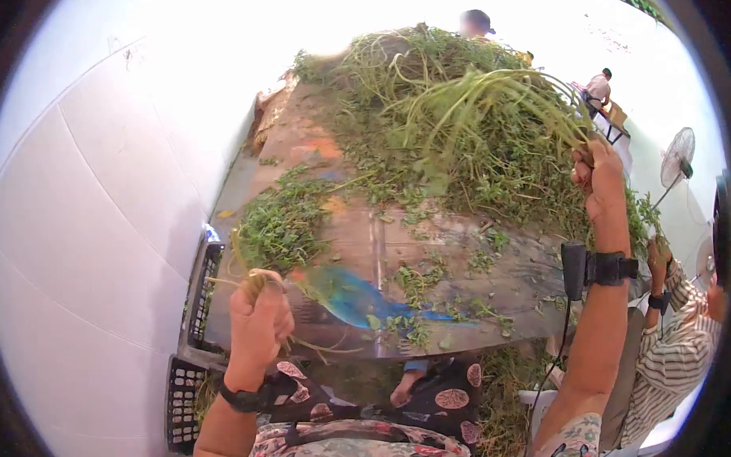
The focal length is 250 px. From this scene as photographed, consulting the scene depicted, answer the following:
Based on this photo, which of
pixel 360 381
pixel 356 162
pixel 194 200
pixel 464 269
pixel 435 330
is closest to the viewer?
pixel 435 330

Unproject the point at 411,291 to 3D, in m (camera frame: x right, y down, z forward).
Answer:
(0.062, 0.085, 0.322)

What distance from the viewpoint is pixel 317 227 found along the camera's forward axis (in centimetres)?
36.2

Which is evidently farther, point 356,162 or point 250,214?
point 356,162

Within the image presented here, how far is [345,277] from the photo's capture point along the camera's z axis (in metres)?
0.33

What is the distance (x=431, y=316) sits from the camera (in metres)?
0.30

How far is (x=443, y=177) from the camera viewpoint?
443 mm

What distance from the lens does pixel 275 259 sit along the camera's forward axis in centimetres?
32.3

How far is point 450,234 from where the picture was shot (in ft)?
1.27

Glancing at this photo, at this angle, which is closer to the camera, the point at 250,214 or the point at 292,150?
the point at 250,214

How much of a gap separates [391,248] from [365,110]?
36.2 centimetres

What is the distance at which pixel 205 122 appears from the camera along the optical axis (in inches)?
45.42

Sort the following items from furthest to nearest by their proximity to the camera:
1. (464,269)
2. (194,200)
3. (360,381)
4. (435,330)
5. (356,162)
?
(194,200)
(360,381)
(356,162)
(464,269)
(435,330)

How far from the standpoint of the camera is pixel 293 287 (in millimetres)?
315

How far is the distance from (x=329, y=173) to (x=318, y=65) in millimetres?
474

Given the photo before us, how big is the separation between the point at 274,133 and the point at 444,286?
48.7 cm

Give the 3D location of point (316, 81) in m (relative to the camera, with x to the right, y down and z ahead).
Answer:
(-0.148, -0.459, 0.661)

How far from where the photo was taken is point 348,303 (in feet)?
1.01

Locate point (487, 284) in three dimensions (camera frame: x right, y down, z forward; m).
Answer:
(0.188, 0.085, 0.338)

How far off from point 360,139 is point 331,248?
10.49 inches

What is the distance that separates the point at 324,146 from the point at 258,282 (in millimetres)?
344

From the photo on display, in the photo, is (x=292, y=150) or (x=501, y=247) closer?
(x=501, y=247)

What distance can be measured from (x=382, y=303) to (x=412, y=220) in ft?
0.49
